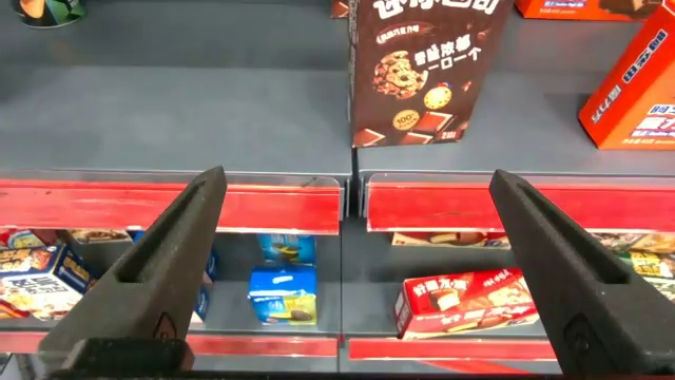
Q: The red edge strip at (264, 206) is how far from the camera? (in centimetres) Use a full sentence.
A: The red edge strip at (264, 206) lies at roughly 28.1 cm from the camera.
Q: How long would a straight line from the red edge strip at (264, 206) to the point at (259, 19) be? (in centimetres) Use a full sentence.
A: The segment joining the red edge strip at (264, 206) and the point at (259, 19) has a length of 26.7 cm.
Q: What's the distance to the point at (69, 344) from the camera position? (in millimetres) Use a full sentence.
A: Relative to the camera, the point at (69, 344) sits at a depth of 61 mm.
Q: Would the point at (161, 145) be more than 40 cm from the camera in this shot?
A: No
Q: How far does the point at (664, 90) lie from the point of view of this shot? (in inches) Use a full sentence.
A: Seen from the camera, the point at (664, 90) lies at a depth of 10.1 in.
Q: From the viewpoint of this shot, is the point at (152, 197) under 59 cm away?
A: Yes
